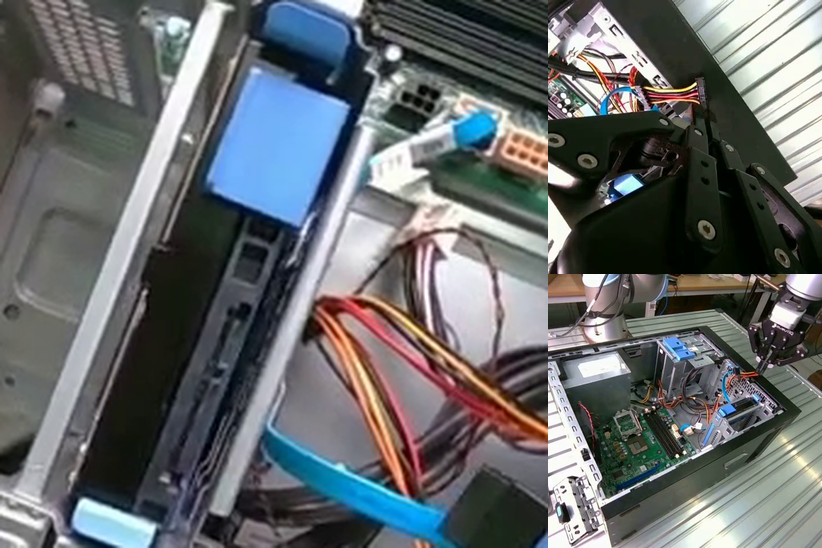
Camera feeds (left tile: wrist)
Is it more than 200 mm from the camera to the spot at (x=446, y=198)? Yep.
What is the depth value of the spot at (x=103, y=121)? Depth: 348 mm.
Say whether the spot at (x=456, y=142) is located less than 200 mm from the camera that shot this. Nope.
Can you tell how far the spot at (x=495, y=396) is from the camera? Looks like 278 mm.
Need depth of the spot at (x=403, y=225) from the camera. 354 mm from the camera.
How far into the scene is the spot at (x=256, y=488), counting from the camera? Depth: 289 mm.
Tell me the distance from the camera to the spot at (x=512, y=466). Estimated at 354 mm.
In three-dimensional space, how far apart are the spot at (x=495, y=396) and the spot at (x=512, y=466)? I'd say 88 mm.
